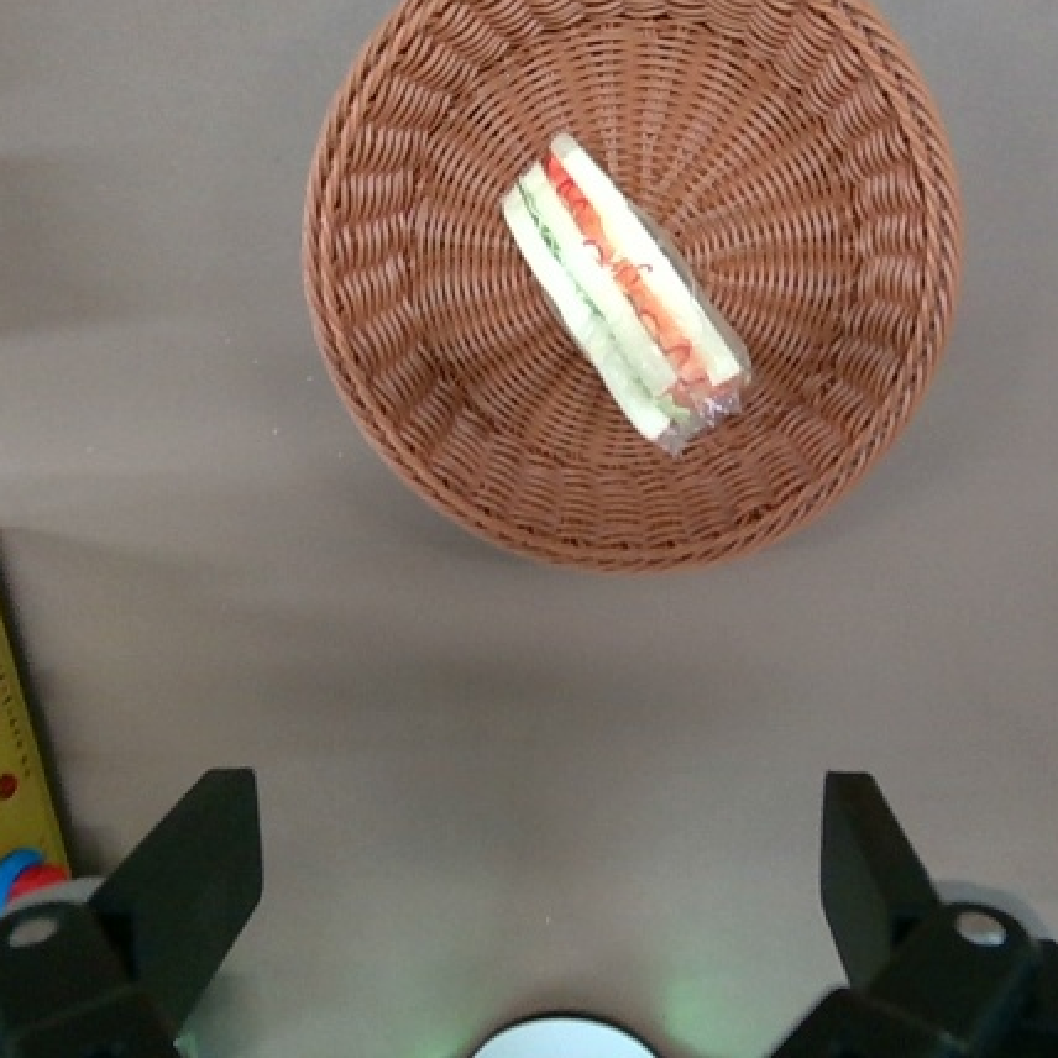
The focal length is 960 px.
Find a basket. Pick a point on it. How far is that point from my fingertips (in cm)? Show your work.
Where the fingertips would meet: pixel (548, 784), depth ≈ 16.3 cm
Basket: pixel (737, 87), depth ≈ 43.9 cm
Ahead = object depth - fingertip depth = 43.9 - 16.3 = 27.6 cm
Right of the fingertips ≈ 6.6 cm
Down from the fingertips ≈ -23.1 cm
Total distance = √(ahead² + right² + down²) = √(27.6² + 6.6² + (-23.1)²) = 36.6 cm
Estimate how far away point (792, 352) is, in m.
0.479
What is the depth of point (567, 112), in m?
0.447
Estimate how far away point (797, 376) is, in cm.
48.2
